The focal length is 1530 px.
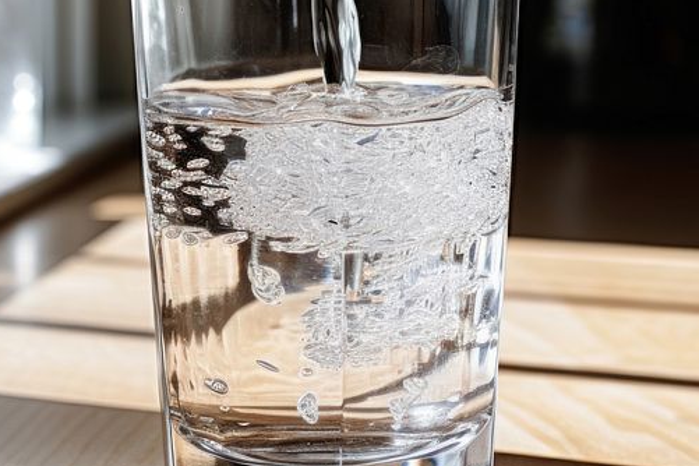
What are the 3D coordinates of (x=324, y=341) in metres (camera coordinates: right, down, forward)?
(-0.01, 0.03, 0.39)

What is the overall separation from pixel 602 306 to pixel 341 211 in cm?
31

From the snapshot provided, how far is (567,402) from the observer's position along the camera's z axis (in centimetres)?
53

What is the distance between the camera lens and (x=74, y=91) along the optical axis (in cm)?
122

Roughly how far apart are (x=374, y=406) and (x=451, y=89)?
0.28 feet

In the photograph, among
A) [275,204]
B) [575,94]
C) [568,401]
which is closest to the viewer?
[275,204]

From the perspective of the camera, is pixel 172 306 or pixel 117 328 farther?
pixel 117 328

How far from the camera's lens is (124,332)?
2.06 feet

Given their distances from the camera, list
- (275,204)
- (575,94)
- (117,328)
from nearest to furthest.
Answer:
(275,204) → (117,328) → (575,94)

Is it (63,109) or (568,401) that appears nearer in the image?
(568,401)

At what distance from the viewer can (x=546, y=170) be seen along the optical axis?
104cm

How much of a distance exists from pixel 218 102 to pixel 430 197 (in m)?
0.06

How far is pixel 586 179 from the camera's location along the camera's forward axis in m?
1.01

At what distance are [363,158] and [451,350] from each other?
0.06 metres

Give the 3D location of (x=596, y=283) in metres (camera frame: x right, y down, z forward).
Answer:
(0.12, 0.02, 0.72)

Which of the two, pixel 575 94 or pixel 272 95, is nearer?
pixel 272 95

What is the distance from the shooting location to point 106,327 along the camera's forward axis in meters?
0.64

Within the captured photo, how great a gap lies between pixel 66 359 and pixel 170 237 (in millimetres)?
203

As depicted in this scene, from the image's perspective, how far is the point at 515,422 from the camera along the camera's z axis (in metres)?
0.51

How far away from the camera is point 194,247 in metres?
0.40

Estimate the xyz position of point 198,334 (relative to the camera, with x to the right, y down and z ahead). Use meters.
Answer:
(-0.04, 0.03, 0.40)

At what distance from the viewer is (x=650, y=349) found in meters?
0.60

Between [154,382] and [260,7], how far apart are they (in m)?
0.21
